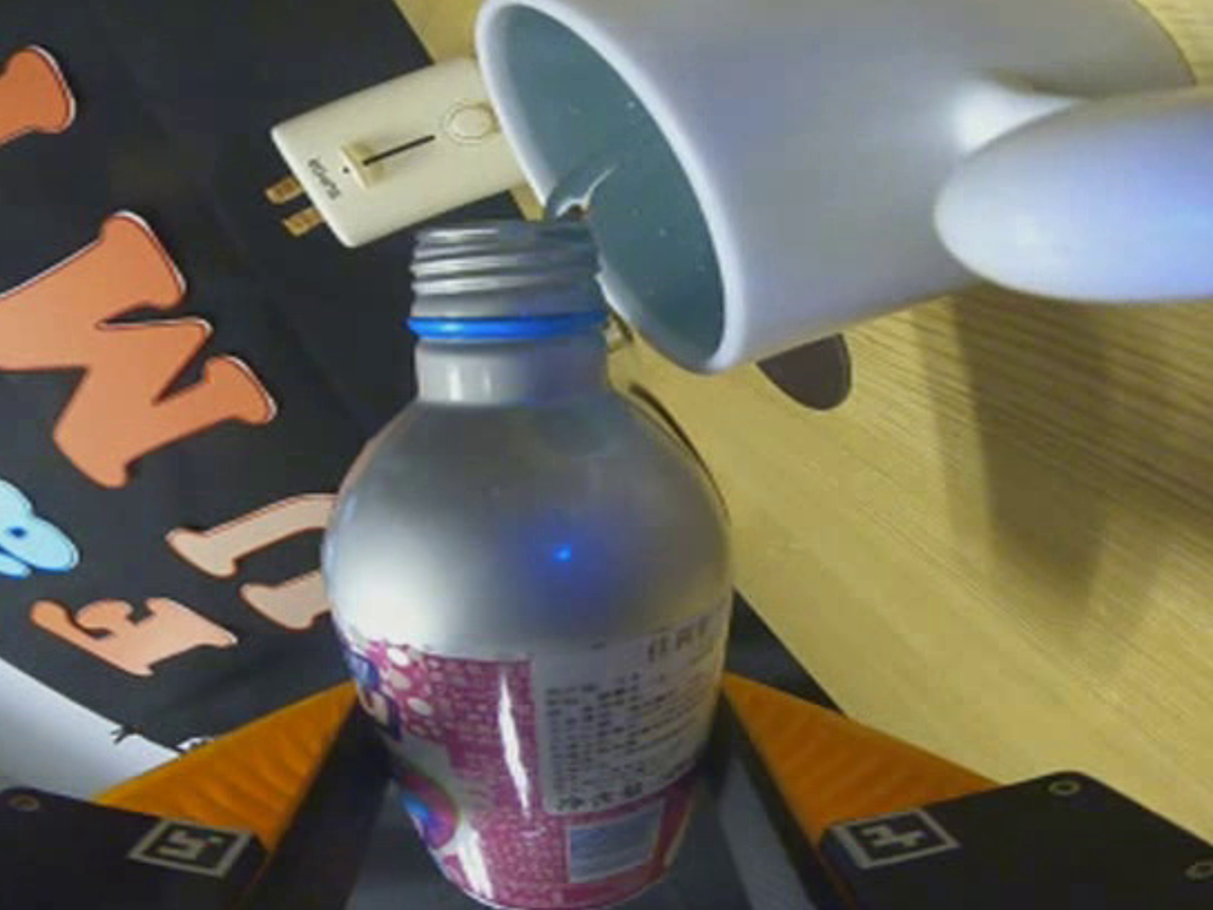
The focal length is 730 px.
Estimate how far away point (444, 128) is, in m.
0.447
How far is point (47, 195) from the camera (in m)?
0.681
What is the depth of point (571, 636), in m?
0.095
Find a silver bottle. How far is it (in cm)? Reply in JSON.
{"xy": [525, 543], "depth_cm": 9.5}
